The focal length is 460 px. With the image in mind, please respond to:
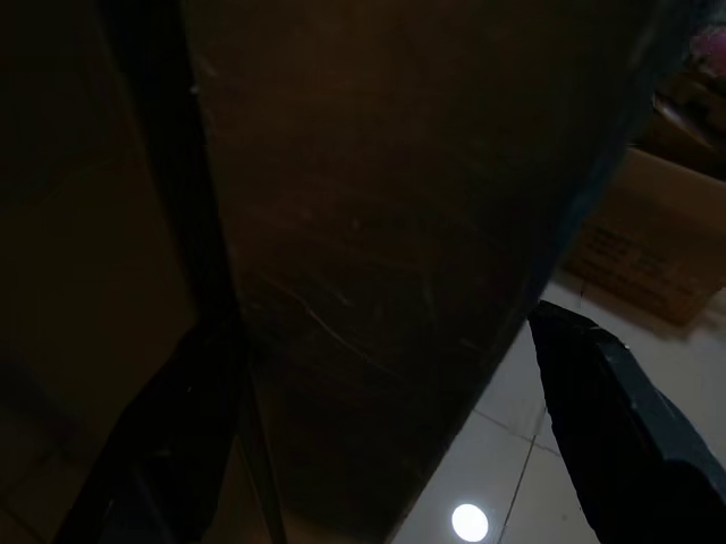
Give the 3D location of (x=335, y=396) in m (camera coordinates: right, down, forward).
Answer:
(-0.007, 0.027, 0.099)

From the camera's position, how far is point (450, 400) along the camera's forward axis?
9.3 cm

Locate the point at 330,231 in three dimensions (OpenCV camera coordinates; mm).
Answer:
(-6, -7, 80)

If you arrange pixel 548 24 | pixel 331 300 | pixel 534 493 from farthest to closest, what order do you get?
1. pixel 534 493
2. pixel 331 300
3. pixel 548 24

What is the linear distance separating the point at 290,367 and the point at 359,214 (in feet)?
0.118

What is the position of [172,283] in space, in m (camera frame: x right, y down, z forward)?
(-0.035, 0.002, 0.084)

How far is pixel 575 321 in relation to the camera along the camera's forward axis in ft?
0.273

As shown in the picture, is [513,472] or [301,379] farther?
[513,472]

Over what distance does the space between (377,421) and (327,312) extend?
32 millimetres

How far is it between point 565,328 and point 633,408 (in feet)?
0.061

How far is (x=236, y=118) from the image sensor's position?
65mm

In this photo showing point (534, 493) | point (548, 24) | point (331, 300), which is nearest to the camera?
point (548, 24)

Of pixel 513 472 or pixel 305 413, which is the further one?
pixel 513 472

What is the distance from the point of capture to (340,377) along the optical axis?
94 millimetres

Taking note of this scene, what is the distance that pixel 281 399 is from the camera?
104 millimetres

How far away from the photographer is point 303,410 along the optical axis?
0.347ft

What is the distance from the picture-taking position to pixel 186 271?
3.21 inches

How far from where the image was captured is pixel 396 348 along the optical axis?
0.091 m

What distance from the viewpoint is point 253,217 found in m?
0.071

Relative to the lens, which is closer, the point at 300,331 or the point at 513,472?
the point at 300,331

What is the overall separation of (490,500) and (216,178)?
0.882 metres
